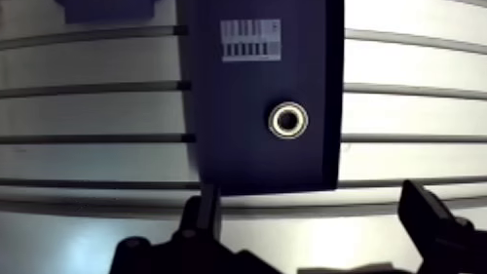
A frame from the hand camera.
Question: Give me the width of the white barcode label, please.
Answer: about 1.4 inches

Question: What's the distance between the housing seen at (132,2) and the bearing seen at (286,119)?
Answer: about 6.6 inches

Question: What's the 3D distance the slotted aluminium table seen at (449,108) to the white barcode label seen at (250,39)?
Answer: about 8.5 inches

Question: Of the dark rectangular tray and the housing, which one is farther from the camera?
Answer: the dark rectangular tray

